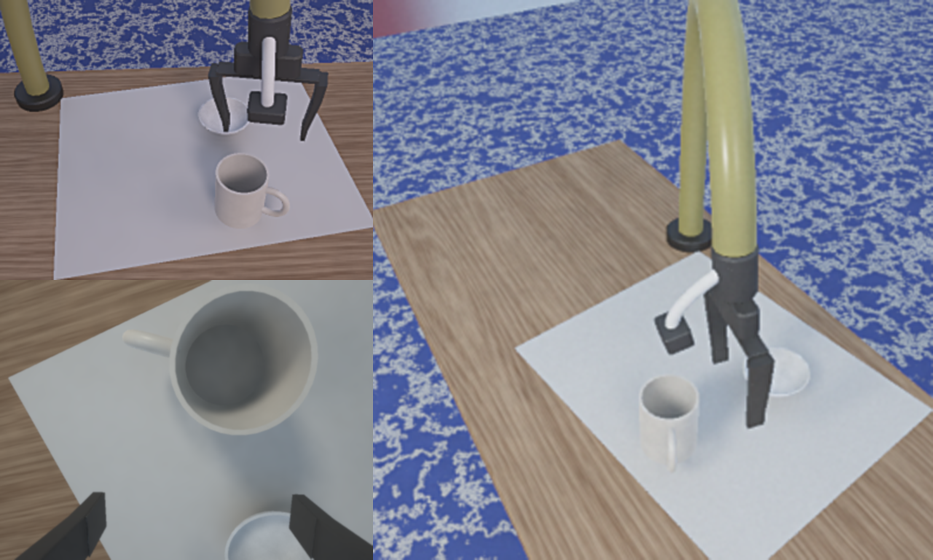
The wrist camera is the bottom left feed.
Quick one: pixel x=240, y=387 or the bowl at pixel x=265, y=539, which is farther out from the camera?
The bowl at pixel x=265, y=539
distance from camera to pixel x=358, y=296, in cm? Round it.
About 17 centimeters
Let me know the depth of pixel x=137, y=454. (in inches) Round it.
About 9 inches
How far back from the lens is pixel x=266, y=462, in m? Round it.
About 0.21 meters
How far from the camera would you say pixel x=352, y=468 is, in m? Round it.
About 0.21 meters
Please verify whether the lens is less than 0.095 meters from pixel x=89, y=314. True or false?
False
